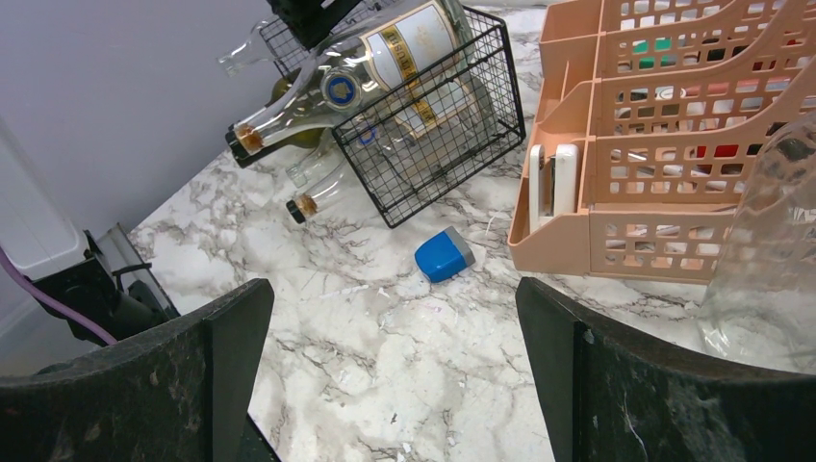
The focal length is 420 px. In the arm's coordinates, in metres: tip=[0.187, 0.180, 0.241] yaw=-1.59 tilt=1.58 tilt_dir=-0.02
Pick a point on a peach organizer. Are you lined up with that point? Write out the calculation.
Peach organizer: at (681, 76)
Spot straight below the gripper: (504, 445)
Gap right in the image ~ 0.211 m
Gap up in the image ~ 0.258 m
Image right, in the arm's axes = (cos(yaw), sin(yaw)) = (cos(-1.59), sin(-1.59)) = (-0.019, -1.000)
Image up, in the arm's axes = (-sin(yaw), cos(yaw)) = (1.000, -0.019)
Move = gap right * image right + gap up * image up = 0.211 * (-0.019, -1.000) + 0.258 * (1.000, -0.019) = (0.254, -0.216) m
Goal = tip + move = (0.187, 0.180) + (0.254, -0.216) = (0.441, -0.036) m
Distance to move = sqrt(0.254**2 + (-0.216)**2) = 0.333 m
Lined up (within 0.02 m)? 0.333 >= 0.02, so no
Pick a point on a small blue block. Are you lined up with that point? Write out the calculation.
Small blue block: at (443, 255)
Spot straight below the gripper: (504, 445)
Gap right in the image ~ -0.032 m
Gap up in the image ~ 0.170 m
Image right, in the arm's axes = (cos(yaw), sin(yaw)) = (cos(-1.59), sin(-1.59)) = (-0.019, -1.000)
Image up, in the arm's axes = (-sin(yaw), cos(yaw)) = (1.000, -0.019)
Move = gap right * image right + gap up * image up = -0.032 * (-0.019, -1.000) + 0.170 * (1.000, -0.019) = (0.171, 0.029) m
Goal = tip + move = (0.187, 0.180) + (0.171, 0.029) = (0.358, 0.209) m
Distance to move = sqrt(0.171**2 + 0.029**2) = 0.173 m
Lined up (within 0.02 m)? 0.173 >= 0.02, so no
